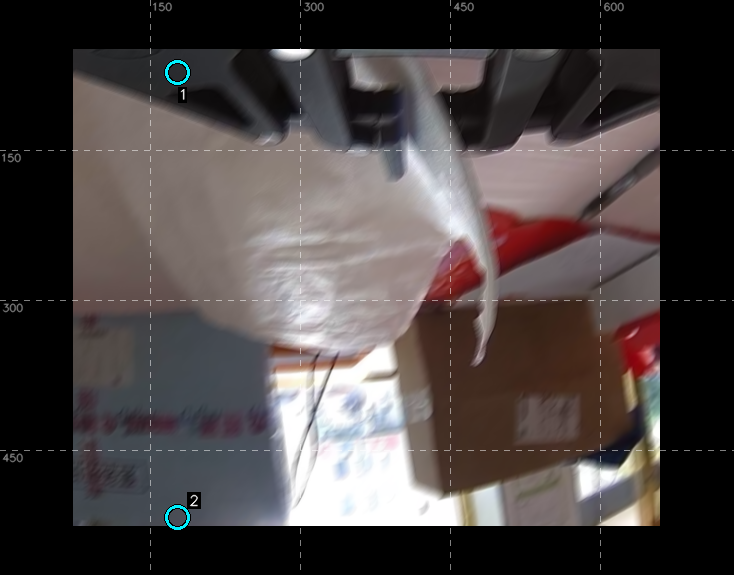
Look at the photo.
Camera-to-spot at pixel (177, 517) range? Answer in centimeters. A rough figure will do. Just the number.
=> 42
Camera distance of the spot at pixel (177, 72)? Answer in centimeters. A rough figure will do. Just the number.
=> 6
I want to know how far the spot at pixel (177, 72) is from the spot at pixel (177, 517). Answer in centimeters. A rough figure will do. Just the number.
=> 52
